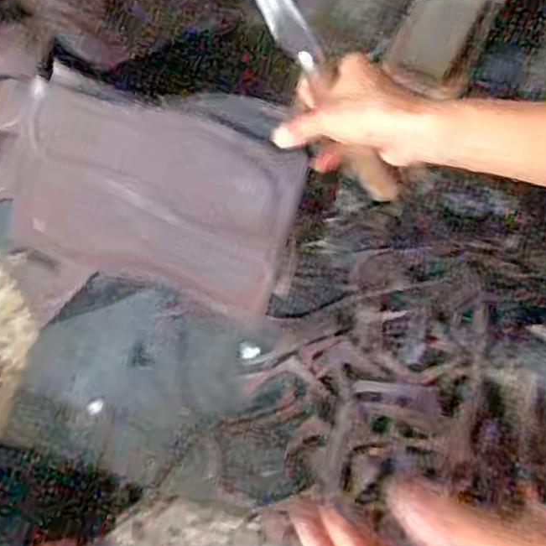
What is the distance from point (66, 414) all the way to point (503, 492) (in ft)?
1.329

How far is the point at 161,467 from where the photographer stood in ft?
2.168

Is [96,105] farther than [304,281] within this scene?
No

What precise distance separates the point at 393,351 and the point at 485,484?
5.31 inches

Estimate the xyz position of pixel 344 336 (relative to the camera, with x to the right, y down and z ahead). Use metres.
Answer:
(0.070, 0.058, 0.658)

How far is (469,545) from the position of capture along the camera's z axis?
0.295m

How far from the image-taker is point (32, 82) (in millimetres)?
603

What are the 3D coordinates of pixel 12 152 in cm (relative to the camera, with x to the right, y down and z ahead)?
(-25.2, -11.9, 63.7)

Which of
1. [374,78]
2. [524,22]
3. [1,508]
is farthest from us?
[524,22]

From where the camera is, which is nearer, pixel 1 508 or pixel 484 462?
pixel 484 462

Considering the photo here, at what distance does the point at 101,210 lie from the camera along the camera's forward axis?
610 mm

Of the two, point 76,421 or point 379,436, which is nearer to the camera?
point 379,436

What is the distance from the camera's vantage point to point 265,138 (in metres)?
0.546

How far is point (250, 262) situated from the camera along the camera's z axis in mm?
591

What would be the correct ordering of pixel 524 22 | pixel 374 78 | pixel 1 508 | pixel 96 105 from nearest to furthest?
pixel 374 78, pixel 96 105, pixel 1 508, pixel 524 22

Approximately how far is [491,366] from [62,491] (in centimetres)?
40.5

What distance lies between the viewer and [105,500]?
0.660 metres

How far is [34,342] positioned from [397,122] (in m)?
0.446

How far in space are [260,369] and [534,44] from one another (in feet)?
1.544

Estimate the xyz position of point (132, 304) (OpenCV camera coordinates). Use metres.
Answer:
(-0.142, 0.027, 0.688)

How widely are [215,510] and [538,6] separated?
2.083 feet

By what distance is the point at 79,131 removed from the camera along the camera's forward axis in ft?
1.902

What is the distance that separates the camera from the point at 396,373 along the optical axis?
24.89 inches
